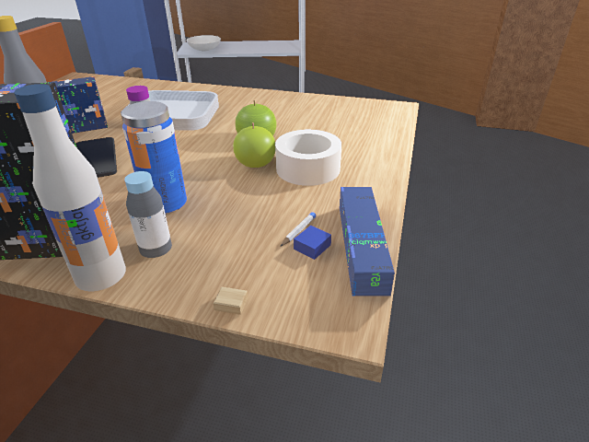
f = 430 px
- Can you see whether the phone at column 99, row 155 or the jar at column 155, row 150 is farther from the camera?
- The phone.
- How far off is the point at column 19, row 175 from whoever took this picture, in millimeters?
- Roughly 491mm.
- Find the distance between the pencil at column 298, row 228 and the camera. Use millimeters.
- Roughly 594mm.
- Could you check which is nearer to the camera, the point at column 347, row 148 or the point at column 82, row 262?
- The point at column 82, row 262.
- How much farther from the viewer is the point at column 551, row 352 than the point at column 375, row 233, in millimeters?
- Roughly 836mm.
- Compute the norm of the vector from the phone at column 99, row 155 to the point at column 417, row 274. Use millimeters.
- Roughly 1249mm.
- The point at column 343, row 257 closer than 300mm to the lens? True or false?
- False.
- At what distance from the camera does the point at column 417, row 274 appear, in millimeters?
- Roughly 1663mm.
